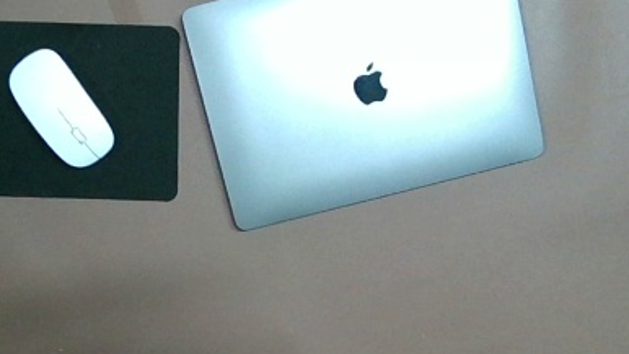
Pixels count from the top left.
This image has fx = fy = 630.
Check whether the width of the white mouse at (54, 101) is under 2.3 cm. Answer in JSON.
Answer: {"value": false}
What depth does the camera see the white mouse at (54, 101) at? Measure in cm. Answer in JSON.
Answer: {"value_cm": 56.9}
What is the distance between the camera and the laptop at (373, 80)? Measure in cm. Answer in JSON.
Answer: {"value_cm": 58.7}
